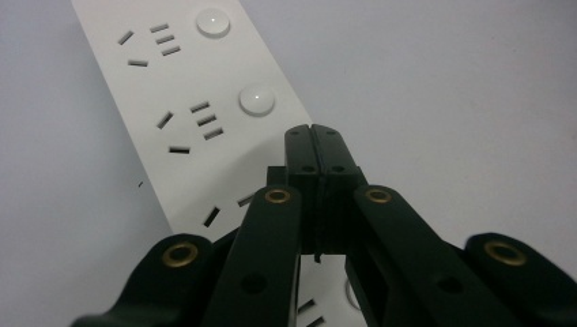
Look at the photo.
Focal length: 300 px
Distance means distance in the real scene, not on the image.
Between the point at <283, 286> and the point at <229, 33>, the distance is 12 centimeters.
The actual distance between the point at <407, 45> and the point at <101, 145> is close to 18 centimeters.
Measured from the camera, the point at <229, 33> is 13 centimeters away.
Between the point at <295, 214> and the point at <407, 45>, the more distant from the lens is the point at <407, 45>.
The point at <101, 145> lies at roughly 14 centimeters from the camera.
